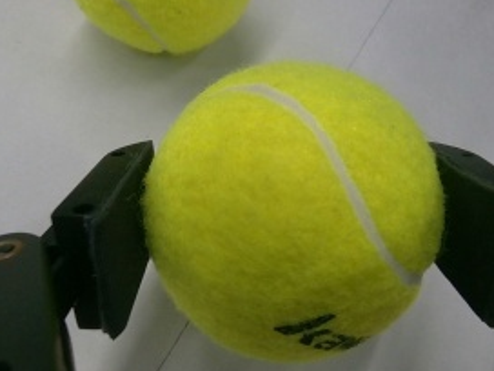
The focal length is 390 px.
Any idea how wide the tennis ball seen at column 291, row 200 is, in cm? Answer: 6.2 cm
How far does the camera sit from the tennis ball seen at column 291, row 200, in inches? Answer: 2.8 in
